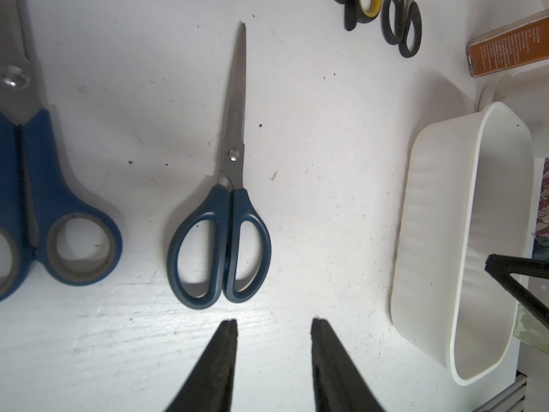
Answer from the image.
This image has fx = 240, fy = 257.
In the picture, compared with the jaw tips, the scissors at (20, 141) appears higher.
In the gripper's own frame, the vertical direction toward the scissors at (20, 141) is up.
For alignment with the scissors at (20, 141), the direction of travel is left.
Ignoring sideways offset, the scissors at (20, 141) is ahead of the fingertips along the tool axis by 1.6 in.
